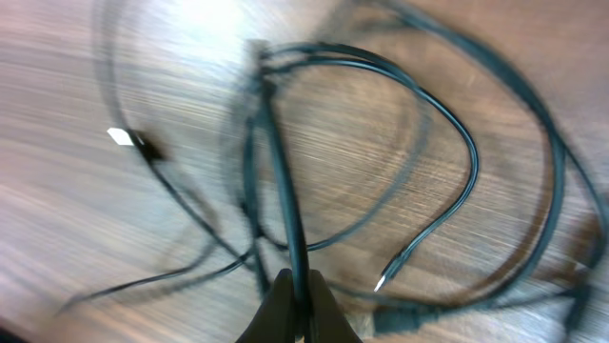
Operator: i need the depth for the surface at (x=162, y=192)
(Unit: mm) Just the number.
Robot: 224
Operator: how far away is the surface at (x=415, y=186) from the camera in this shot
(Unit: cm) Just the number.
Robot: 16.2
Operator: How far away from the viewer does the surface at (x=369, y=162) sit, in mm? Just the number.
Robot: 167
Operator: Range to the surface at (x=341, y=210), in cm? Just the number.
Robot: 18.0
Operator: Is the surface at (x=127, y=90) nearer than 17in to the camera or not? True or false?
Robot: True
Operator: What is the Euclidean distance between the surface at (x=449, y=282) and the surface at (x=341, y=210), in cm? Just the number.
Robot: 7.2
